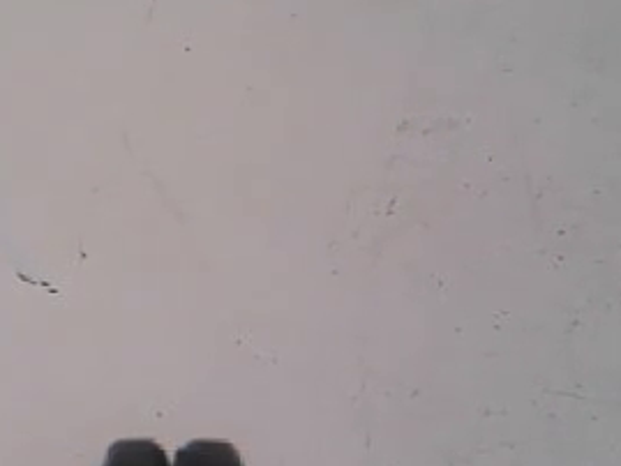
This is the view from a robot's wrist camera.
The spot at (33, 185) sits 35 cm from the camera.
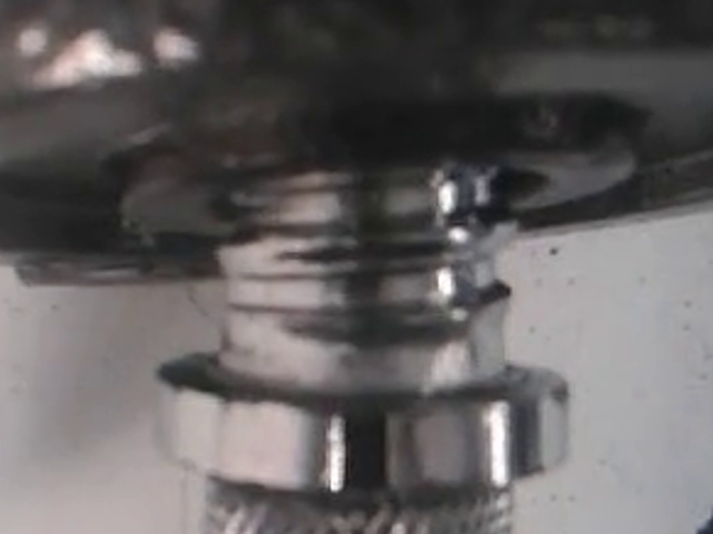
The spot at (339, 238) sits 9 cm from the camera.
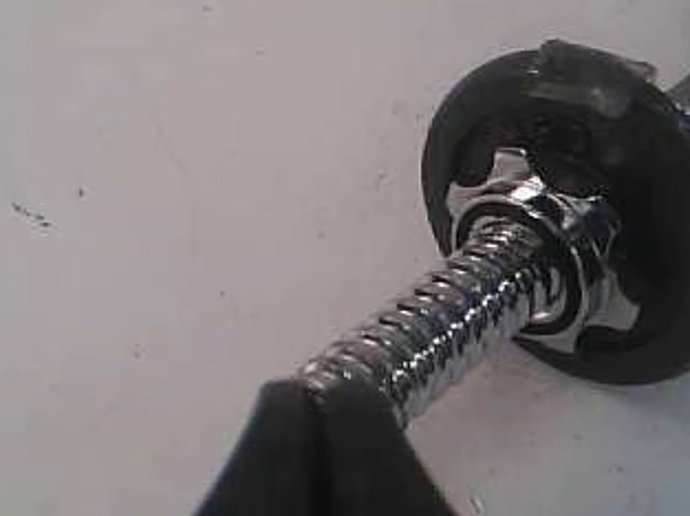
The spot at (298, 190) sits 34 cm from the camera.
